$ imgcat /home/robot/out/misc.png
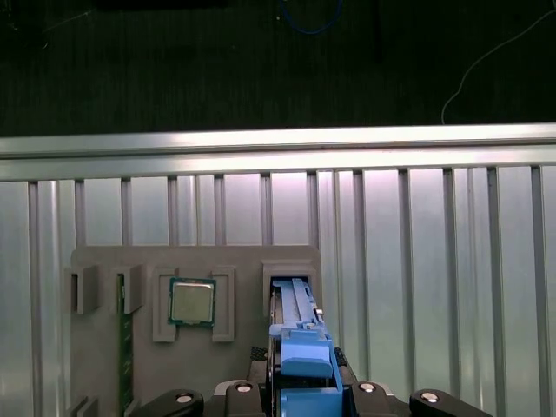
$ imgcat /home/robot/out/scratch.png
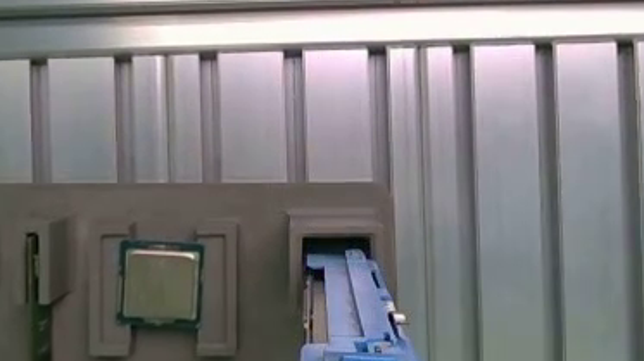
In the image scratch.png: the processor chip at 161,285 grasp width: 3.7 centimetres.
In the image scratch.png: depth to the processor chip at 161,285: 29.7 centimetres.
